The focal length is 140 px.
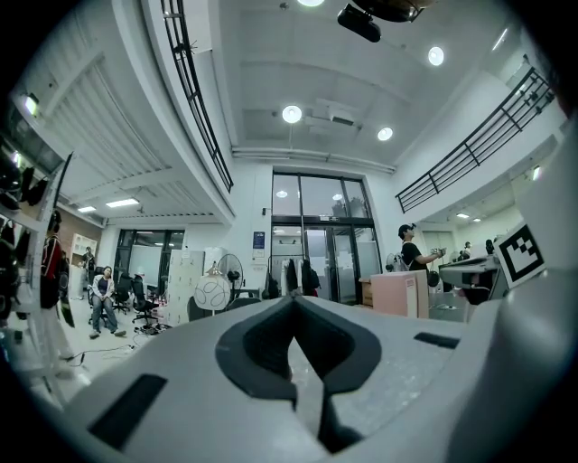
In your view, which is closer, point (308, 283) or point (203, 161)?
point (203, 161)

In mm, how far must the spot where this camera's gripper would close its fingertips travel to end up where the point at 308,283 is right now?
3220

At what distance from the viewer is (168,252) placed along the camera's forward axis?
129.93 inches

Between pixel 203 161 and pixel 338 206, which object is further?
pixel 338 206

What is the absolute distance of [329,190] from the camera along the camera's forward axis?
470.6 cm

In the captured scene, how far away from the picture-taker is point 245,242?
11.264ft

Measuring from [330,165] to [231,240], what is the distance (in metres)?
4.168

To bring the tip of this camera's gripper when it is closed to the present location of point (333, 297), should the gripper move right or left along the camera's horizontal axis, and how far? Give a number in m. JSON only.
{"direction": "right", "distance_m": 1.219}

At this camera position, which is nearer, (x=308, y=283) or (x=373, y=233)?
(x=308, y=283)

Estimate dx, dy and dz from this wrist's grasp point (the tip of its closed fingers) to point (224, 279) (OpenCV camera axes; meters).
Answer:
(-0.252, 0.134, 0.350)

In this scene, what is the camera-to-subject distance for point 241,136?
407.9 centimetres

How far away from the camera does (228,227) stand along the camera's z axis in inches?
137.86

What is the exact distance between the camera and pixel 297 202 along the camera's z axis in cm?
434.3

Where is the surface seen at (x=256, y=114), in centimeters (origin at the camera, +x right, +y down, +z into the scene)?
(-106.1, -365.0, 352.2)

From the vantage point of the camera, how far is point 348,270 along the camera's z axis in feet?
12.560

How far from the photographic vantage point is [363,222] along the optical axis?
14.376 ft

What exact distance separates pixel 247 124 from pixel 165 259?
5.067 m

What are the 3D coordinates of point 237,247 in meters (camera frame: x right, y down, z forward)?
(-1.372, 0.469, 3.367)

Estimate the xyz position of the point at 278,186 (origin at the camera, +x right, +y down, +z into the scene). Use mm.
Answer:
(-394, -1424, 4450)

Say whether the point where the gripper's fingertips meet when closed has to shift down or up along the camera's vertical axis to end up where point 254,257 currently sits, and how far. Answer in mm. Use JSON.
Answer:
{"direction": "down", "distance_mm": 659}

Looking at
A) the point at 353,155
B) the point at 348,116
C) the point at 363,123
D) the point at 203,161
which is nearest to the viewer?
the point at 203,161

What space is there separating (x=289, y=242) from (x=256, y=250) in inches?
37.58

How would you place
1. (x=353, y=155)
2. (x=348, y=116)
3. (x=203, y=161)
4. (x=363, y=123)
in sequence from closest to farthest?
(x=203, y=161) → (x=348, y=116) → (x=363, y=123) → (x=353, y=155)

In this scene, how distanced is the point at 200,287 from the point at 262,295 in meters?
2.968

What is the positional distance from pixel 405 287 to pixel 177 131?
226.8 centimetres

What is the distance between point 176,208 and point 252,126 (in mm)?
3545

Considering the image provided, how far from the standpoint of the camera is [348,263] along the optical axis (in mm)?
3899
